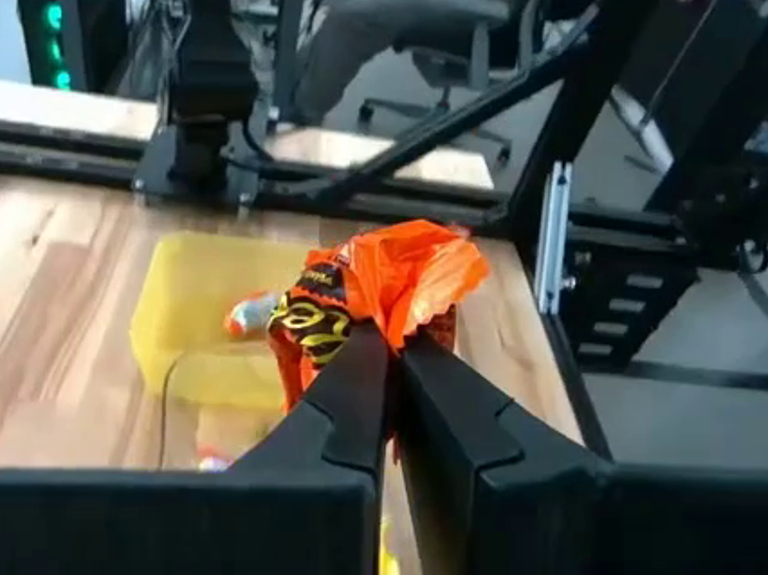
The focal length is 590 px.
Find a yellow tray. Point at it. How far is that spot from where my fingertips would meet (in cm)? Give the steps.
Where the fingertips would meet: at (393, 357), depth ≈ 11.0 cm
Yellow tray: at (210, 269), depth ≈ 49.9 cm
Forward = object depth - fingertip depth = 49.9 - 11.0 = 38.9 cm
Right of the fingertips ≈ -12.0 cm
Down from the fingertips ≈ -0.7 cm
Total distance = √(forward² + right² + down²) = √(38.9² + (-12.0)² + (-0.7)²) = 40.7 cm
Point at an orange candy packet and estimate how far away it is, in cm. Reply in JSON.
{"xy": [393, 278], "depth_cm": 10.8}
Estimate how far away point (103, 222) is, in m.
0.58
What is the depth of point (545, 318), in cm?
59.3
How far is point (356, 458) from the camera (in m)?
0.06
